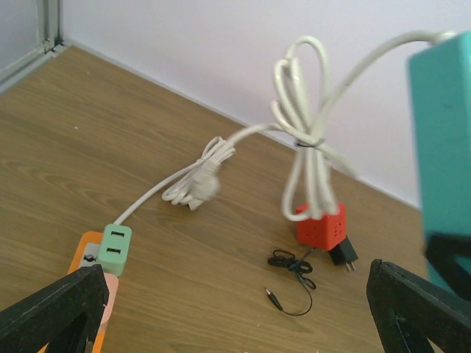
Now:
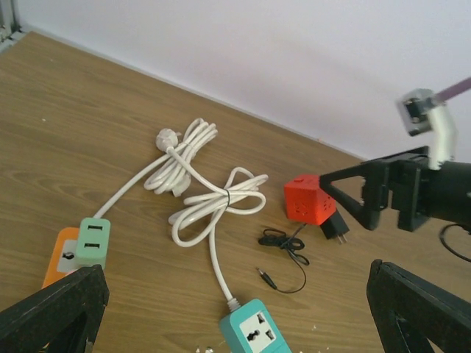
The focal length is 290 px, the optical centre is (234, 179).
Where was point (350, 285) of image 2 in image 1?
[356, 314]
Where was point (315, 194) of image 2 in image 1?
[326, 219]
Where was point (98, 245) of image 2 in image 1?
[119, 251]
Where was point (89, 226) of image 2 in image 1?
[112, 232]
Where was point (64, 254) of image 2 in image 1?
[85, 257]
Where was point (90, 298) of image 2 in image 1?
on the gripper
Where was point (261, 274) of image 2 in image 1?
[268, 294]
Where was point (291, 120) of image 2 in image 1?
hidden
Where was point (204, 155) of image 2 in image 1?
[221, 172]
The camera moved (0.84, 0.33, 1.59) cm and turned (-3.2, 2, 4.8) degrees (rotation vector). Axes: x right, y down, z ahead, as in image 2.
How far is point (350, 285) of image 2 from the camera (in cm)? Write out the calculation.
Same point in image 1: (356, 314)
Lens distortion: small
Corrected for the turn = (356, 314) rotated by (3.2, -2, -4.8) degrees = (351, 283)
Shift in y = 283 - 285 = -2 px, too small to triangulate
Depth by eye ~ 44.5 cm
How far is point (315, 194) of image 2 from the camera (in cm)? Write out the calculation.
Same point in image 1: (326, 219)
Lens distortion: small
Corrected for the turn = (326, 219) rotated by (3.2, -2, -4.8) degrees = (317, 195)
Shift in x = 317 - 315 = 2 px, too small to triangulate
Depth by eye ~ 42.1 cm
